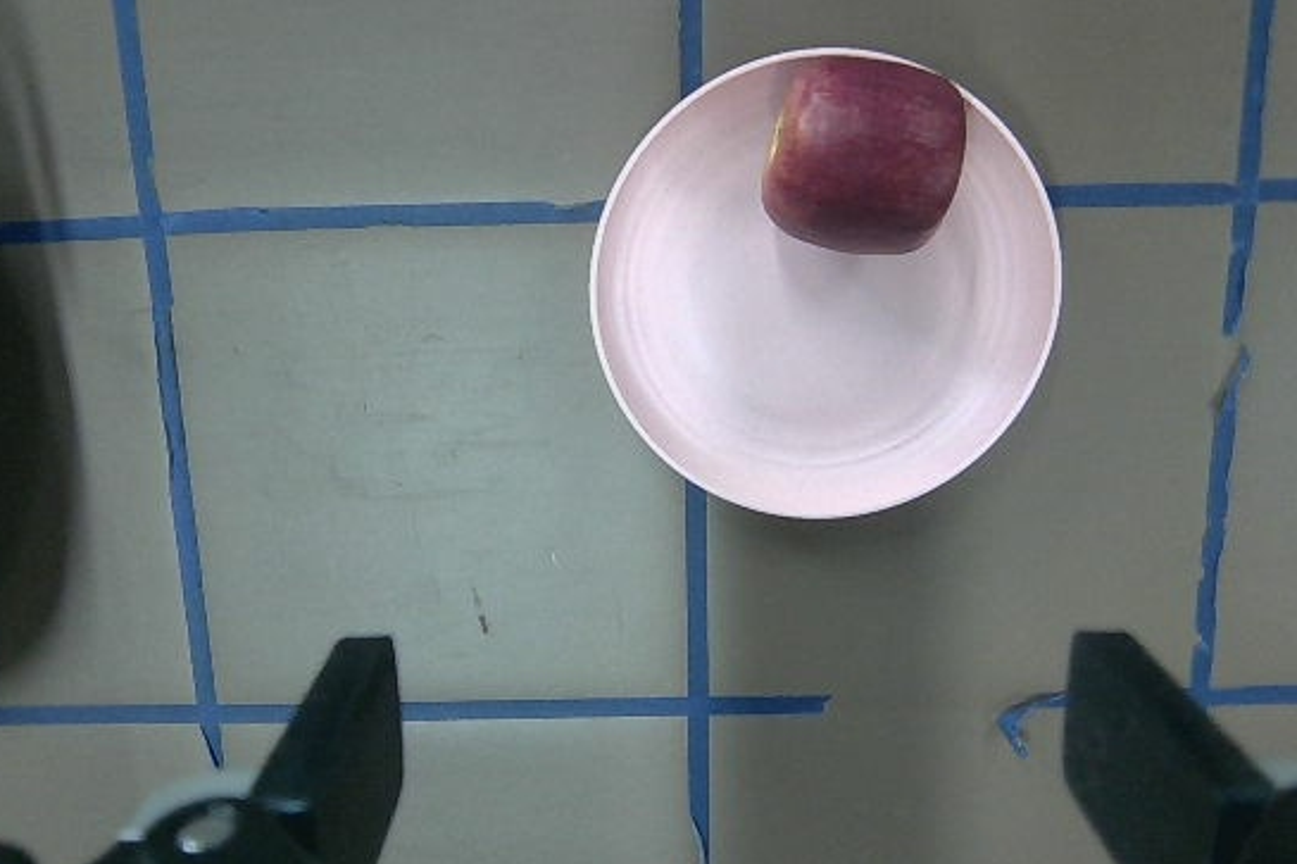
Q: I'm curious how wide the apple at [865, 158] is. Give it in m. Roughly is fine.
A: Approximately 0.07 m
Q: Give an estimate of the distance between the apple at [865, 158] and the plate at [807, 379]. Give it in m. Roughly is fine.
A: Approximately 0.12 m
